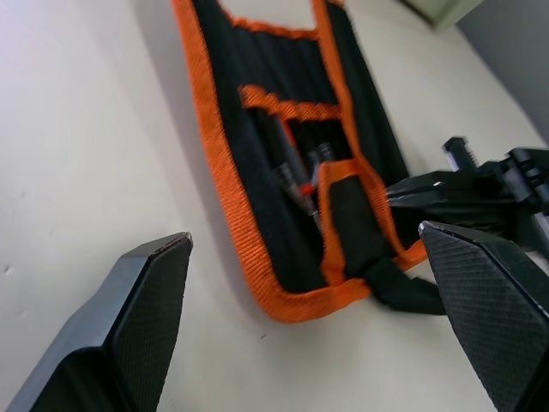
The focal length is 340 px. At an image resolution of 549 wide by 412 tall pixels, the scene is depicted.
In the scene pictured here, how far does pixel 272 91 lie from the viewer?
16.5 centimetres

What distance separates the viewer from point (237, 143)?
0.13 meters

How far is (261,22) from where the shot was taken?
191 mm

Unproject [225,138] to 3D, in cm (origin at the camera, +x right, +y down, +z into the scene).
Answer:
(-1.9, -2.6, 13.2)

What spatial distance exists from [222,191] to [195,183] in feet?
0.03

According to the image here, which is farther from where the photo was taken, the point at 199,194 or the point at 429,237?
the point at 199,194

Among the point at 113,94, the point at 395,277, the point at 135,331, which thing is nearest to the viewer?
the point at 135,331

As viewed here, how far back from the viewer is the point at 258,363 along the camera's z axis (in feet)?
0.34

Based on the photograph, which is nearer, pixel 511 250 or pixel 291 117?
pixel 511 250

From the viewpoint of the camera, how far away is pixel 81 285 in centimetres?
8.6

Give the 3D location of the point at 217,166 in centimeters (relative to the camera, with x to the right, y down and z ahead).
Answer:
(-2.2, -1.5, 12.7)

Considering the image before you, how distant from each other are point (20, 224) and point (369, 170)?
0.14 meters

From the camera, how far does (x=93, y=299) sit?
6.3 centimetres

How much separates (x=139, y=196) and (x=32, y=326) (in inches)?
1.80

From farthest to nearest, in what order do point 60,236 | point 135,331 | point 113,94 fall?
point 113,94
point 60,236
point 135,331

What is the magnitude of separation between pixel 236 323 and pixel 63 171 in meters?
0.07

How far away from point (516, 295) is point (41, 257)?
0.348 feet

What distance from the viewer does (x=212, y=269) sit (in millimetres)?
110

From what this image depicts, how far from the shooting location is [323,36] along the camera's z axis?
0.589ft

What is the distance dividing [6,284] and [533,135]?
0.65 m

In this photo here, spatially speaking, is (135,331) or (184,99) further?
(184,99)

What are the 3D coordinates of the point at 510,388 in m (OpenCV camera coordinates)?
(0.045, 0.035, 0.064)

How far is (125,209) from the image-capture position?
0.340ft
